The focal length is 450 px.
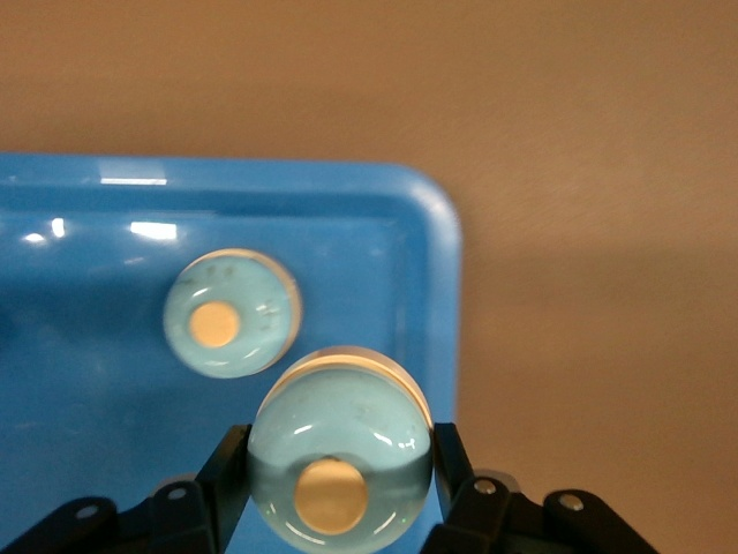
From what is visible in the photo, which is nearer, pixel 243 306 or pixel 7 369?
pixel 243 306

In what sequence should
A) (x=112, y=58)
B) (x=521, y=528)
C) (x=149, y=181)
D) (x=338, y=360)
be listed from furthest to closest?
(x=112, y=58) > (x=149, y=181) > (x=338, y=360) > (x=521, y=528)

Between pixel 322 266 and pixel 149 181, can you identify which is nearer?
pixel 149 181

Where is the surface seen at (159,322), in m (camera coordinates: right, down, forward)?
(-0.111, 0.023, 0.232)

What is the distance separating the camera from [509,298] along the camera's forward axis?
0.794 feet

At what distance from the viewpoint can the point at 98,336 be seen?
23.1 centimetres

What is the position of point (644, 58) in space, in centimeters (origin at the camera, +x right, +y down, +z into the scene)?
(14.5, -11.8, 23.6)

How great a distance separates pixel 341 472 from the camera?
11.9 cm

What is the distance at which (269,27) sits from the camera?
0.744ft

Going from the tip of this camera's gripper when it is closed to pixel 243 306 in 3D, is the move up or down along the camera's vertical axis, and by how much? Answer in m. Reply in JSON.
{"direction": "up", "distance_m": 0.047}

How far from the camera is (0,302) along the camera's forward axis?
0.747ft

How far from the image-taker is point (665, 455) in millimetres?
252

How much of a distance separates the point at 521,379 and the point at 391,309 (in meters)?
0.08

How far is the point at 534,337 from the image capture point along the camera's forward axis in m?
0.24

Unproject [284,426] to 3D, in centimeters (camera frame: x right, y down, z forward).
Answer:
(-2.5, 4.2, 12.8)

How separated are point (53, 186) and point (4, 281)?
0.229 feet

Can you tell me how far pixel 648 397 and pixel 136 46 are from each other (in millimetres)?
333

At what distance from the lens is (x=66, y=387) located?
23.2 cm

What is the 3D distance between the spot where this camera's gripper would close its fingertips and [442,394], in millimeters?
66

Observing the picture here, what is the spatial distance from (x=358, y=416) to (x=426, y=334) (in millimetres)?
91

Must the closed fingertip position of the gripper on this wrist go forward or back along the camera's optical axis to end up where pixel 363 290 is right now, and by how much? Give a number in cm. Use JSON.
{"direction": "forward", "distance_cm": 7.3}

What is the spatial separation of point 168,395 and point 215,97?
0.16m

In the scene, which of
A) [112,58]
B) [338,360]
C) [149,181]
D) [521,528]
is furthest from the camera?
[112,58]

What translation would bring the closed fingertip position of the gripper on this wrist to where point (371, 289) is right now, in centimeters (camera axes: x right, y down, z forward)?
(1.1, -5.4, 7.3)

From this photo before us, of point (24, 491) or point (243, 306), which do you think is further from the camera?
point (24, 491)

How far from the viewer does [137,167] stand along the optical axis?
0.20 metres

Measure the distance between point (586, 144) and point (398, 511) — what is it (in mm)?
208
